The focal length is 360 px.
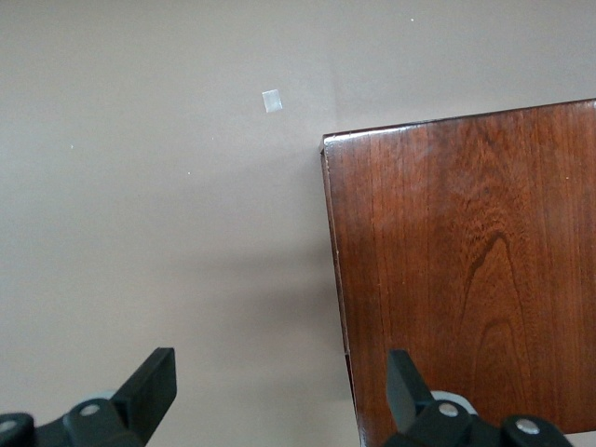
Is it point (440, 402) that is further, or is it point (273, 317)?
point (273, 317)

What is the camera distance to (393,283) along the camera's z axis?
35.6 centimetres

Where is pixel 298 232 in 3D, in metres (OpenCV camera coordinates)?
(-0.004, 0.007, 0.560)

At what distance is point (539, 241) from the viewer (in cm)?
34.7

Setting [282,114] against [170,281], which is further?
[170,281]

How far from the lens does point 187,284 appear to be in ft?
1.892

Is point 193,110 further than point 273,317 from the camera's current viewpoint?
No

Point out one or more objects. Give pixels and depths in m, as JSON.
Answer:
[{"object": "box", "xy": [466, 270], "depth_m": 0.353}]

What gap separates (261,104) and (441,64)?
26.8cm

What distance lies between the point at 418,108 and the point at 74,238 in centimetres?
56.8

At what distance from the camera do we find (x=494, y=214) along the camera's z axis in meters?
0.343

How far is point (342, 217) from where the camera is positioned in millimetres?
346

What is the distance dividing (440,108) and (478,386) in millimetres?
374

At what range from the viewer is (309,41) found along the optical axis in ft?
1.692

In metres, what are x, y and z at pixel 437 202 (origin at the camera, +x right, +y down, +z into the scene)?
(0.129, -0.024, 0.342)

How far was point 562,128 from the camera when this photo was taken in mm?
329

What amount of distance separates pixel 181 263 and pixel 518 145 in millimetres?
477

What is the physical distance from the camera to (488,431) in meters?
0.103
